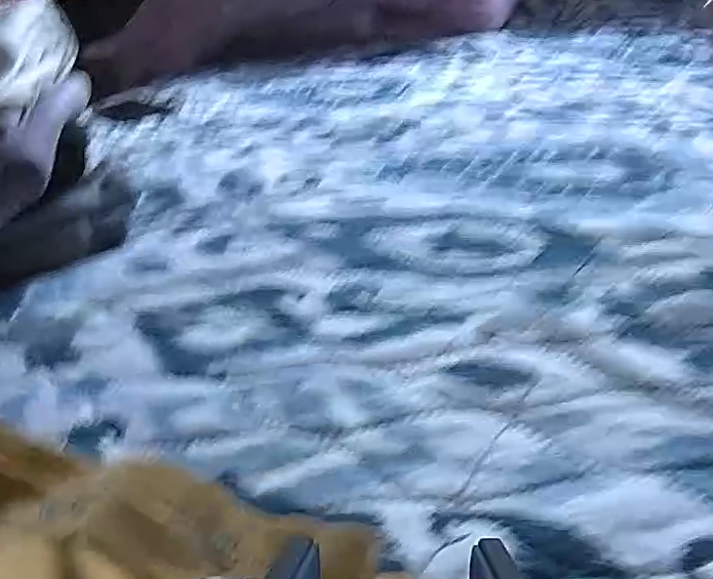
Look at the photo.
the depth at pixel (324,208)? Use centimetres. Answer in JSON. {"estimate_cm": 48}
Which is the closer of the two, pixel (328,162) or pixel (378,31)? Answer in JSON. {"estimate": "pixel (328,162)"}
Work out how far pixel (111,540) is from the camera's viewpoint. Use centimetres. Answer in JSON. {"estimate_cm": 18}
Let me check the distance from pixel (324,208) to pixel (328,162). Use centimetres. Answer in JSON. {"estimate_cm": 12}
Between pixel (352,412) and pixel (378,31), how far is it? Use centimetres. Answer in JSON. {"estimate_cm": 98}
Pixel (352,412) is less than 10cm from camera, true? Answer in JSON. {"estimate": false}
